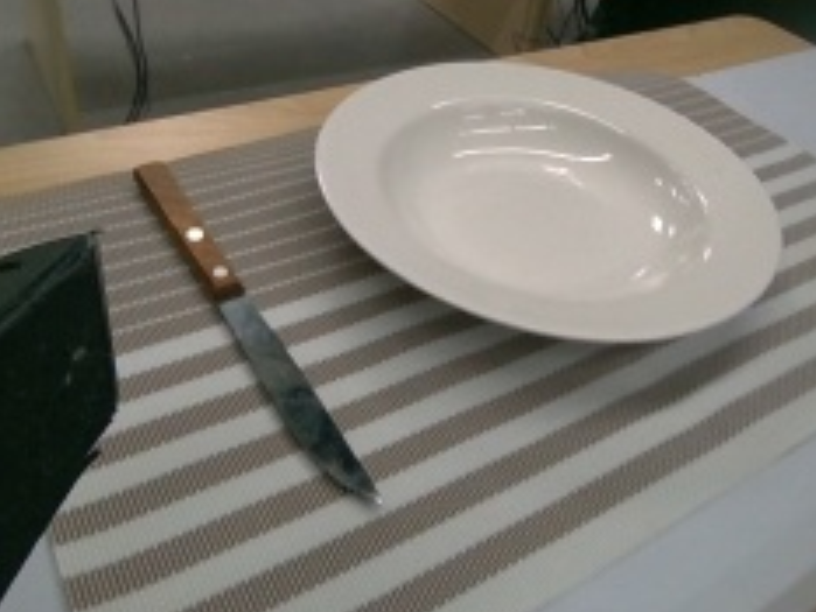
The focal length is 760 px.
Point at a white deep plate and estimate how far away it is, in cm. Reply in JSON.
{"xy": [523, 187], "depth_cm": 38.9}
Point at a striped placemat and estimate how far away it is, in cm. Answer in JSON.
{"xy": [544, 445], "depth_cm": 27.3}
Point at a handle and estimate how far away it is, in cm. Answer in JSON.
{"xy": [208, 264], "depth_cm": 31.4}
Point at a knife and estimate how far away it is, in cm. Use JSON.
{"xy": [313, 428], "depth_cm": 26.3}
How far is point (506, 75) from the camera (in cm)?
42.2
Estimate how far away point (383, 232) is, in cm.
30.8
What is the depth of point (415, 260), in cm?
29.6
